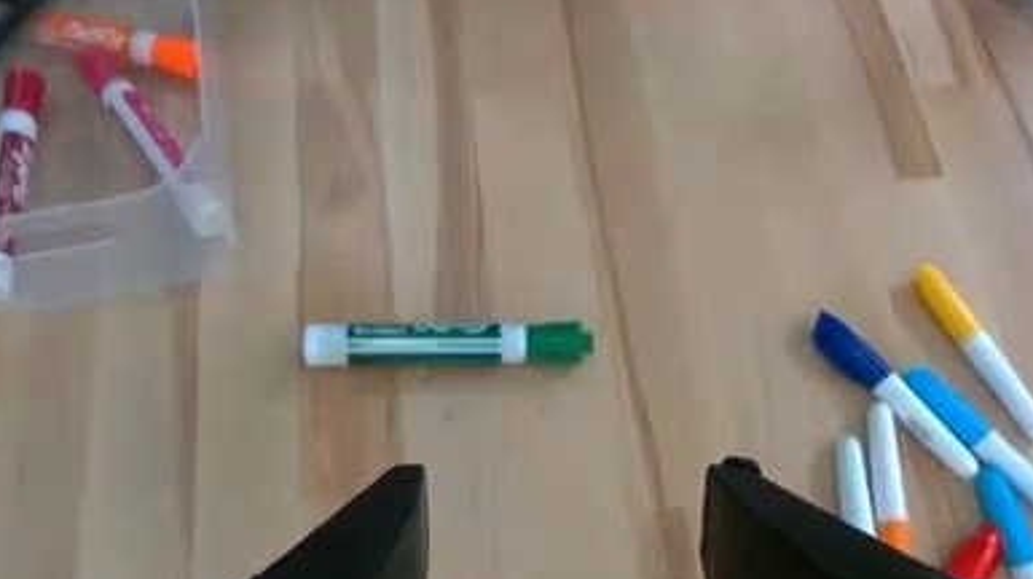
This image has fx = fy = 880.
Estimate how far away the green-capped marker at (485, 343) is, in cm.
36.9
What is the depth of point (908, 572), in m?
0.08
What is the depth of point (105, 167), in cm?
42.0
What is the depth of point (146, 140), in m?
0.40
